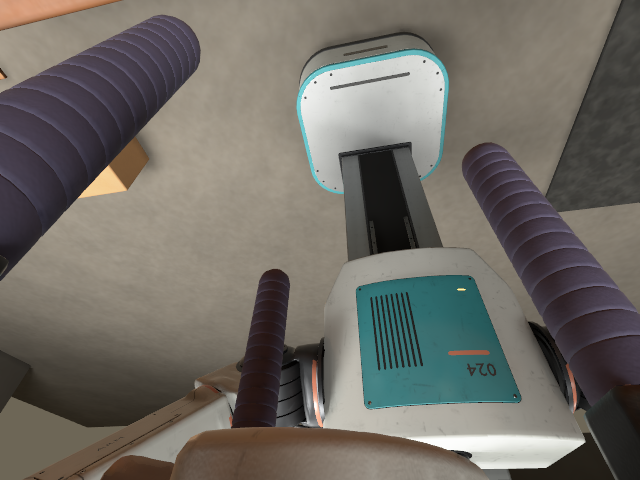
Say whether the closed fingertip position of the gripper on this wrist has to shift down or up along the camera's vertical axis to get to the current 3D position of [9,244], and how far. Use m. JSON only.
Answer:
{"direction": "down", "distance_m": 0.027}

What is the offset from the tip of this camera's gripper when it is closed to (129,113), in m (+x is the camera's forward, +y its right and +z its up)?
(-0.075, -0.035, -0.002)

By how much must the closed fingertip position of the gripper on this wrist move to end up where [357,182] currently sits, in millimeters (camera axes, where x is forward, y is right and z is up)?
(931, 126, 163)

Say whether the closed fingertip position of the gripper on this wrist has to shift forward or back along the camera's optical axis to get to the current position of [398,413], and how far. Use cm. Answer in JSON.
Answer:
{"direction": "forward", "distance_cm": 26.0}

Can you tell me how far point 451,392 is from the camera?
0.400 metres

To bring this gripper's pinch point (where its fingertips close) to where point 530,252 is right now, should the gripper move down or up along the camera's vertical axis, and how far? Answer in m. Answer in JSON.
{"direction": "down", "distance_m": 0.030}

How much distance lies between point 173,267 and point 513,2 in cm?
213.5

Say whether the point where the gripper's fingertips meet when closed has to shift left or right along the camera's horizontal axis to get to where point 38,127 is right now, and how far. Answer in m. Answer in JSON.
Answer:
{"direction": "left", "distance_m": 0.038}

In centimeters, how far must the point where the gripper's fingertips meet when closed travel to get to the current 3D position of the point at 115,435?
39.6

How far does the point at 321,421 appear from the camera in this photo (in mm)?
455

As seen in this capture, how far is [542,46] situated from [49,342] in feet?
13.127

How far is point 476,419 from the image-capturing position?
37.7 centimetres

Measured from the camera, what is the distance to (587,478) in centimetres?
435.6

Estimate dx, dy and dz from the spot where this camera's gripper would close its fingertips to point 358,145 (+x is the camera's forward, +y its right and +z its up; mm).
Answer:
(1038, 142, 317)

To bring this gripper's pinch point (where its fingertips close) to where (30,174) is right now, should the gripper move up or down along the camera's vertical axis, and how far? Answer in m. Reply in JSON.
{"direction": "down", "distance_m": 0.018}

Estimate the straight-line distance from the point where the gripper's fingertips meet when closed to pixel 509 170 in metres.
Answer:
0.072

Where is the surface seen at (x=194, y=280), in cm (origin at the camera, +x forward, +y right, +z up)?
(220.5, -85.6, -27.6)

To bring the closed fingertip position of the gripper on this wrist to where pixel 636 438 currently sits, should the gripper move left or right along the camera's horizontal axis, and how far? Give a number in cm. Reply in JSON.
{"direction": "right", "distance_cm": 5.5}

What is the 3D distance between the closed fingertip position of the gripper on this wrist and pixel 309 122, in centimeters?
105.0

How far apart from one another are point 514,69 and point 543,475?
5577 mm
